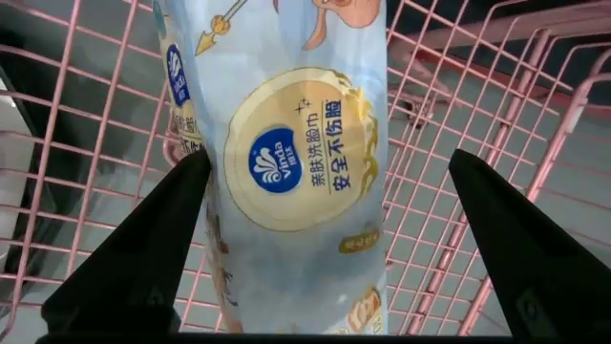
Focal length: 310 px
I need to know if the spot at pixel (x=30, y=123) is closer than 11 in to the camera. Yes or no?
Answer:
no
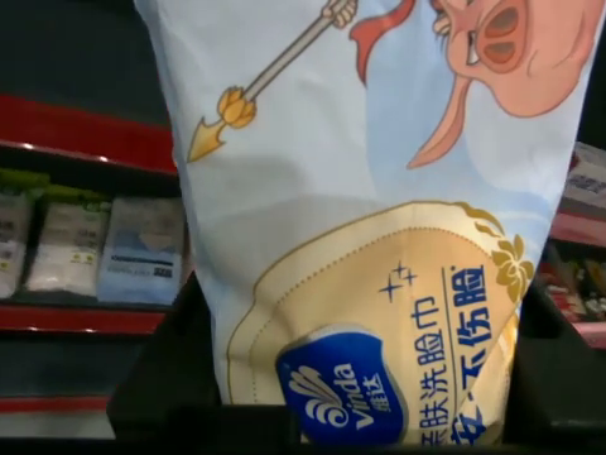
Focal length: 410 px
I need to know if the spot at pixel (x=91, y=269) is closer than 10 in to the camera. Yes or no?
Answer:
no
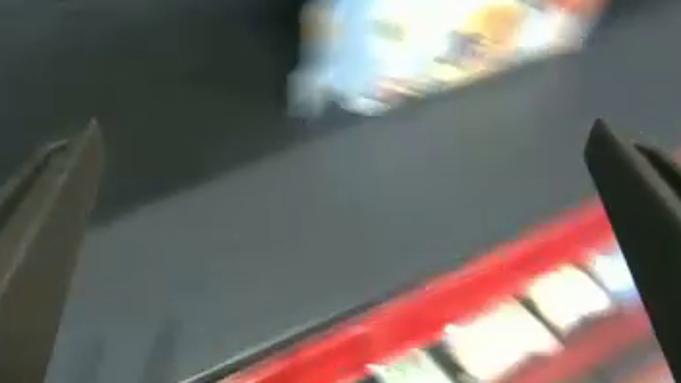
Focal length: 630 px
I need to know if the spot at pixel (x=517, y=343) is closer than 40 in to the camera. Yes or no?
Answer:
yes
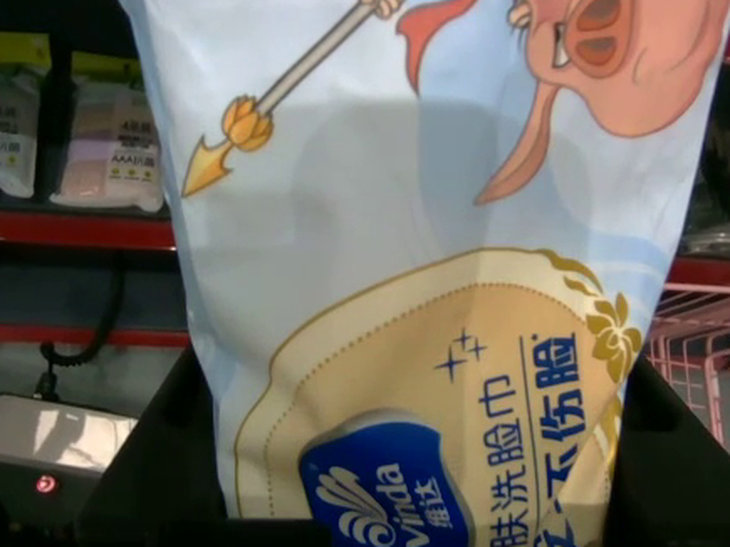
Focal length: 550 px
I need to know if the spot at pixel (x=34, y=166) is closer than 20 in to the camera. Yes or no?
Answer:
no
